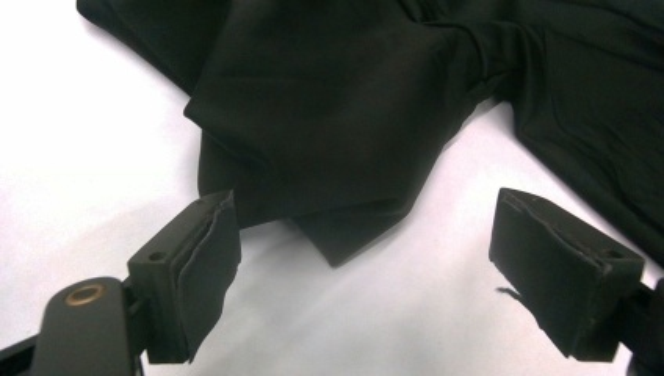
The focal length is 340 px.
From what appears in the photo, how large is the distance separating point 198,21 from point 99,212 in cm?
9.5

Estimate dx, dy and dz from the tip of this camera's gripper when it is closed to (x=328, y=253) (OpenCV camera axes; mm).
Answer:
(-12, 20, 24)

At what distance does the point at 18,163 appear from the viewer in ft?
0.43

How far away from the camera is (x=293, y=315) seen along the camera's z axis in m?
0.12

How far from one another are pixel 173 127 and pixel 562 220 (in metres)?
0.15

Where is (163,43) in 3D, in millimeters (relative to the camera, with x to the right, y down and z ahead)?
(-78, -67, 157)

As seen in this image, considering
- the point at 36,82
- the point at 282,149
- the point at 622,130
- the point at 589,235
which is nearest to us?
the point at 589,235

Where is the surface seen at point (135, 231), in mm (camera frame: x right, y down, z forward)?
(-74, 17, 128)

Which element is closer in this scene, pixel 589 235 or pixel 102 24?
pixel 589 235

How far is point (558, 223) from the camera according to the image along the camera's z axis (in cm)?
7.5

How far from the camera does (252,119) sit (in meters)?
0.12

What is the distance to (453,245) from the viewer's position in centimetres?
14.7

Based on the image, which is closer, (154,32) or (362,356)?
(362,356)

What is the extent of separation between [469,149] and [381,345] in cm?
10.5

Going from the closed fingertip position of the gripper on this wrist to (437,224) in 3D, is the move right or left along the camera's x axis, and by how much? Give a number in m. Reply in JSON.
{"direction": "right", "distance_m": 0.037}

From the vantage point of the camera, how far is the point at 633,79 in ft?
0.75

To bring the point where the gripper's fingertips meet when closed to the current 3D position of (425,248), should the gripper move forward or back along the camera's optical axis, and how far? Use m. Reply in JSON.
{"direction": "forward", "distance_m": 0.032}

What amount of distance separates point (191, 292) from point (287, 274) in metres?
0.06

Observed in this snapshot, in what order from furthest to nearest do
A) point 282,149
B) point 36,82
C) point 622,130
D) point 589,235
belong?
point 622,130 > point 36,82 > point 282,149 > point 589,235

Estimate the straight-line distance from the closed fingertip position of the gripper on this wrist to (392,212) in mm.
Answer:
35

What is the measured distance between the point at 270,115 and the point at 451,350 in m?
0.11

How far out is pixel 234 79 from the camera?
4.84 inches

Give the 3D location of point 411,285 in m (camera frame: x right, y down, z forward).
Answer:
(0.032, 0.040, 0.136)

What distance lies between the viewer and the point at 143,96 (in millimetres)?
155

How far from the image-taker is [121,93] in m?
0.15

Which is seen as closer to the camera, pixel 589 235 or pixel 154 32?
pixel 589 235

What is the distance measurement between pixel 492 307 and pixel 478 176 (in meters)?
0.06
